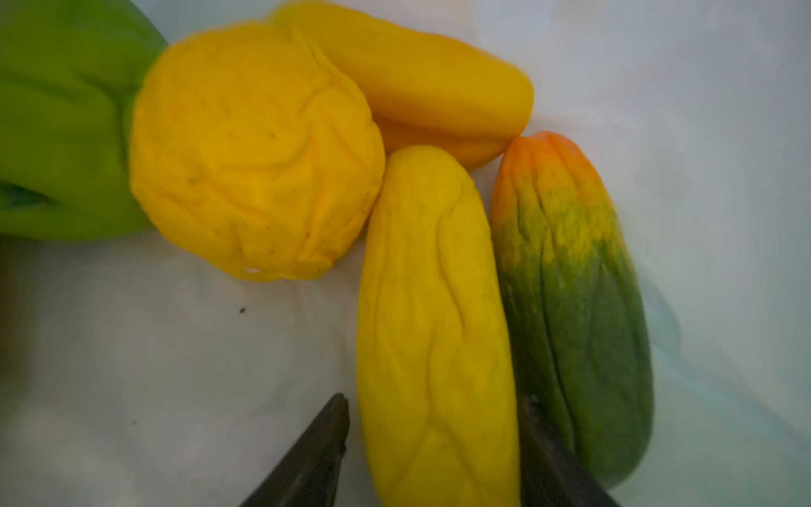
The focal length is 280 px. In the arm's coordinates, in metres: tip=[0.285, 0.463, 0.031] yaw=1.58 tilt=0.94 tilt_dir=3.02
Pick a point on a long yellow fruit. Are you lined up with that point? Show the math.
Long yellow fruit: at (434, 307)
Going straight down, the gripper lands at: (425, 406)
Gap right in the picture: about -0.003 m
Gap up in the picture: about 0.023 m
Picture right, in the arm's axes = (cos(yaw), sin(yaw)) = (cos(1.58), sin(1.58)) = (-0.009, 1.000)
Picture up, in the arm's axes = (-sin(yaw), cos(yaw)) = (-1.000, -0.009)
Move = gap right * picture right + gap up * picture up = -0.003 * (-0.009, 1.000) + 0.023 * (-1.000, -0.009) = (-0.023, -0.003) m
Goal = tip + move = (0.285, 0.463) + (-0.023, -0.003) = (0.262, 0.460) m
Distance to move = sqrt((-0.023)^2 + (-0.003)^2) = 0.023 m
Lined up (within 0.02 m)? 0.023 >= 0.02, so no
